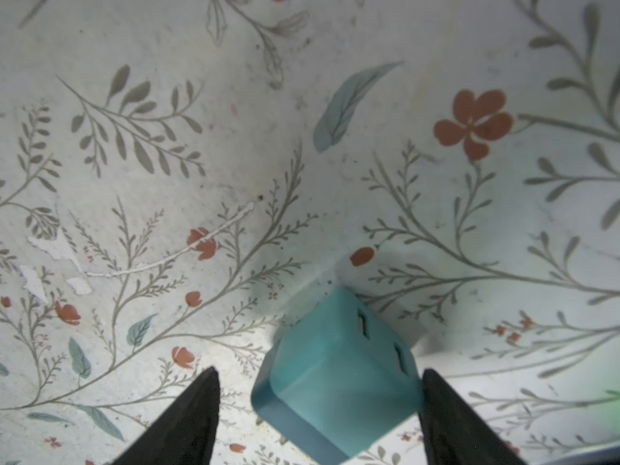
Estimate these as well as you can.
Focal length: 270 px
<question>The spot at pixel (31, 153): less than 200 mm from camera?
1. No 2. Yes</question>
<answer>2. Yes</answer>
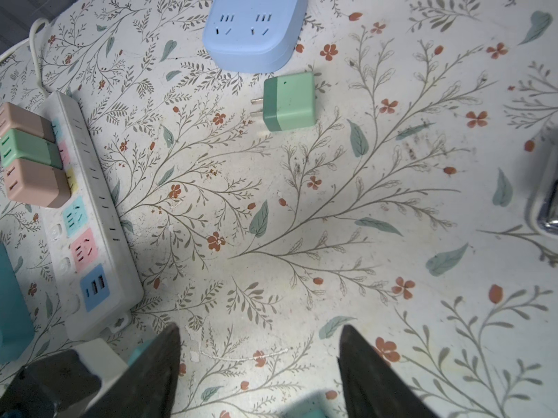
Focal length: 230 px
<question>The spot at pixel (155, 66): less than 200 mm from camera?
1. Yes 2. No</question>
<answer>2. No</answer>
